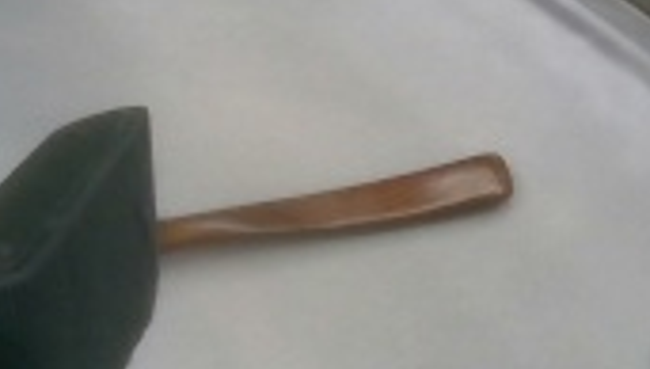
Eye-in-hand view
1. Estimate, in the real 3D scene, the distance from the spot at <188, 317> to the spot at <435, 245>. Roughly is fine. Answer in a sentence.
That's roughly 3 inches.
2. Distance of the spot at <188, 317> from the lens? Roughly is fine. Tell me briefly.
9 inches or so.
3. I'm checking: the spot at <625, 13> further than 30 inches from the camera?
no
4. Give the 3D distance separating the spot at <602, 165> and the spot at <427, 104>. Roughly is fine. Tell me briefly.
Straight line: 2 inches.
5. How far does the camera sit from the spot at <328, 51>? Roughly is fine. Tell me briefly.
Maybe 11 inches.
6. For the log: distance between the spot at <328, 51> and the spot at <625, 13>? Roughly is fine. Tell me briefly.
About 4 inches apart.
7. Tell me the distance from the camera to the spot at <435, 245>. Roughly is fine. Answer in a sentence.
That's 9 inches.
